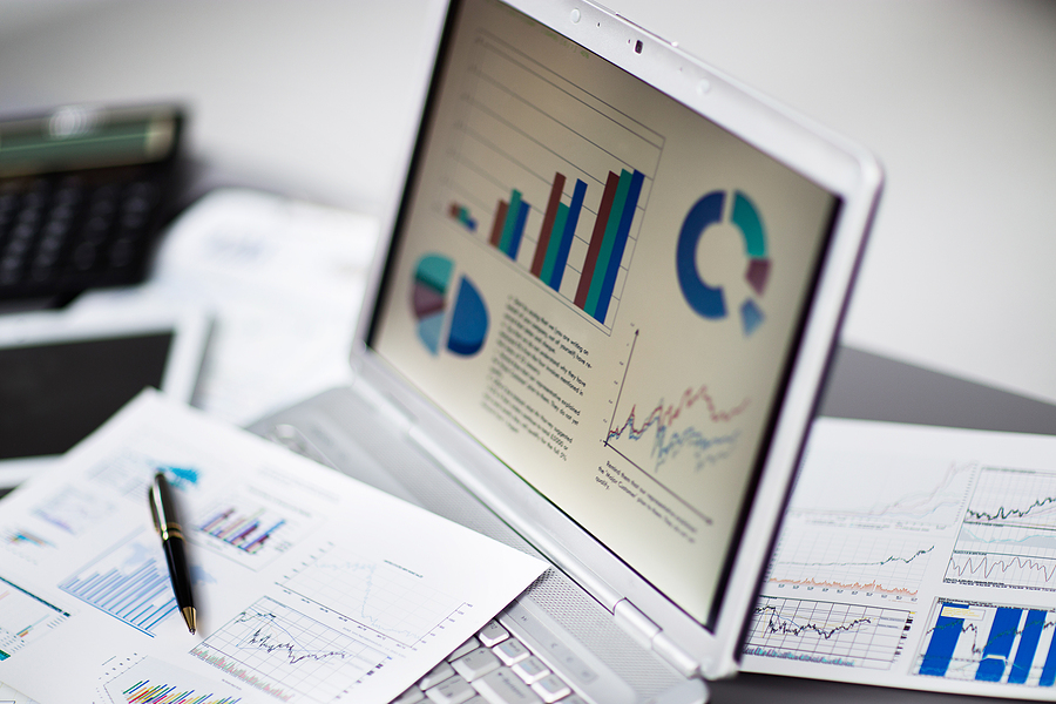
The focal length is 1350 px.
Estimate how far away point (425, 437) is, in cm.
88.7
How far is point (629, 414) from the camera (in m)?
0.738
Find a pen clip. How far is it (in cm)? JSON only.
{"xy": [158, 505], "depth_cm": 82.4}
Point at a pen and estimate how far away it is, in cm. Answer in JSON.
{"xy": [173, 546], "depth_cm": 79.2}
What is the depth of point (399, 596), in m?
0.769
